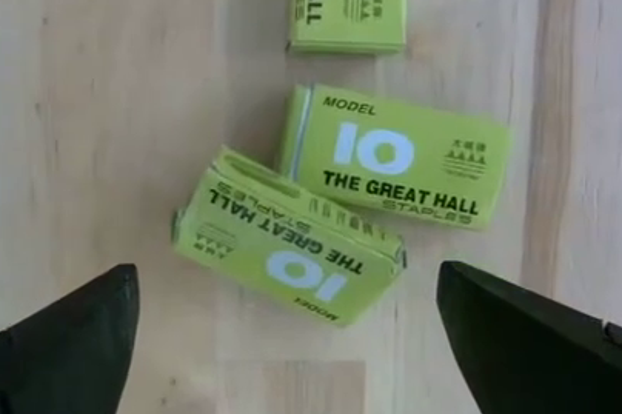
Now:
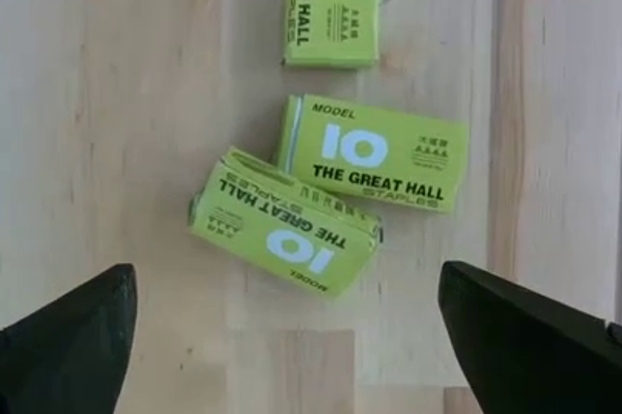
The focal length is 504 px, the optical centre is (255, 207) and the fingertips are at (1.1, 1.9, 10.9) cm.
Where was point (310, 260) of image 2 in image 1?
[318, 286]
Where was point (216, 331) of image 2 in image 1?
[204, 361]
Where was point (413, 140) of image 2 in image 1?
[444, 144]
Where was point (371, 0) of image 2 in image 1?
out of view
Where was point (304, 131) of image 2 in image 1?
[312, 130]
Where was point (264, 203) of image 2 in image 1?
[264, 220]
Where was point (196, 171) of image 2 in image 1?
[180, 174]
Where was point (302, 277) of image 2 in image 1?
[308, 305]
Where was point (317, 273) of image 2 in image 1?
[326, 300]
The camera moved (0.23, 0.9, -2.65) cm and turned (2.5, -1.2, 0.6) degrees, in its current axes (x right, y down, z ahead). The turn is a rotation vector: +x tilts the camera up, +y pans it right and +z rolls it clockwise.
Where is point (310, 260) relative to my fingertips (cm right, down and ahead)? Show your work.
In image 1: (318, 286)
Lens distortion: small
Without the rotation = (318, 286) rotated by (-2.5, 1.2, -0.6) degrees = (330, 308)
Parallax in y = 308 - 260 = 48 px
Pixels from centre = 308 - 207 = 101 px
Depth = (focal length * move down - pixels from centre * move ahead) / parallax = (504 * 0.9 - 101 * (-2.65)) / 48 = (453.6 - (-267.65)) / 48 = 721.25 / 48 = 15.0 cm
Right of the camera = (x - centre x) * depth / focal length = (310 - 255) * 15.0 / 504 = 1.6 cm
Down from the camera = (y - centre y) * depth / focal length = (260 - 207) * 15.0 / 504 = 1.6 cm
Offset = (right, down, depth) - fingertips = (1.6, 1.6, 15.0) - (1.1, 1.9, 10.9) = (0.5, -0.3, 4.1) cm
Is that point where the fingertips would close? no
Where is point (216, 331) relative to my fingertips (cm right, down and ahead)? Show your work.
In image 1: (204, 361)
Lens distortion: small
Without the rotation = (204, 361) rotated by (-2.5, 1.2, -0.6) degrees = (216, 386)
Parallax in y = 386 - 331 = 55 px
Pixels from centre = 386 - 207 = 179 px
Depth = (focal length * move down - pixels from centre * move ahead) / parallax = (504 * 0.9 - 179 * (-2.65)) / 55 = (453.6 - (-474.35)) / 55 = 927.95 / 55 = 16.9 cm
Right of the camera = (x - centre x) * depth / focal length = (216 - 255) * 16.9 / 504 = -1.3 cm
Down from the camera = (y - centre y) * depth / focal length = (331 - 207) * 16.9 / 504 = 4.2 cm
Offset = (right, down, depth) - fingertips = (-1.3, 4.2, 16.9) - (1.1, 1.9, 10.9) = (-2.4, 2.3, 6.0) cm
Is that point where the fingertips would close? no
